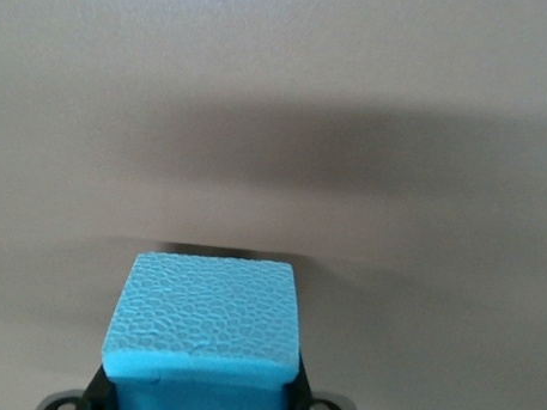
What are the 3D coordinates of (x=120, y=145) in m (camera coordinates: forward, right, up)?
(0.185, -0.063, 0.024)

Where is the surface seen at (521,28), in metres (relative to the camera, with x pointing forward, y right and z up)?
(0.171, 0.088, 0.063)

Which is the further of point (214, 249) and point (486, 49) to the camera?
point (214, 249)

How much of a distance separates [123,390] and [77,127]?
4.19 inches

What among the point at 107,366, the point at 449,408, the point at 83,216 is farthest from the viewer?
the point at 449,408

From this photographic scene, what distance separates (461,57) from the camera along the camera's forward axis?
174mm

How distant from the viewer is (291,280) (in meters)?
0.170

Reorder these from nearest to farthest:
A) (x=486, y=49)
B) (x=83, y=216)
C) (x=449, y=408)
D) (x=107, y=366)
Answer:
(x=107, y=366) → (x=486, y=49) → (x=83, y=216) → (x=449, y=408)

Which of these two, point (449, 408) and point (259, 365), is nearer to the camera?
point (259, 365)

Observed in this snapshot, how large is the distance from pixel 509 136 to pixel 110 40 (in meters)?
0.157

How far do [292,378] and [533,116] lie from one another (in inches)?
5.28

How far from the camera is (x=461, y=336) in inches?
8.47

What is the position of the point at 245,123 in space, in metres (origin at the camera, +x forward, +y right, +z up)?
(0.182, -0.011, 0.032)

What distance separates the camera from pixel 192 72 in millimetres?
175

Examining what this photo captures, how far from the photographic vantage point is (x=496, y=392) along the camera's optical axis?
8.89 inches

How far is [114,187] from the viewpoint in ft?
0.626

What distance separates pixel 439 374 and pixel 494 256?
0.208 ft

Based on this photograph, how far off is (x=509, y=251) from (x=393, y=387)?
0.083 metres

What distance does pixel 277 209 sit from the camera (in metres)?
0.194

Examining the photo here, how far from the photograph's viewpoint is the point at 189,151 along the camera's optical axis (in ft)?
0.609

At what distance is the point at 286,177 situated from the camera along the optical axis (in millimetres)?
190

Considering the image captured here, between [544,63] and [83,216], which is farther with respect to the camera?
[83,216]
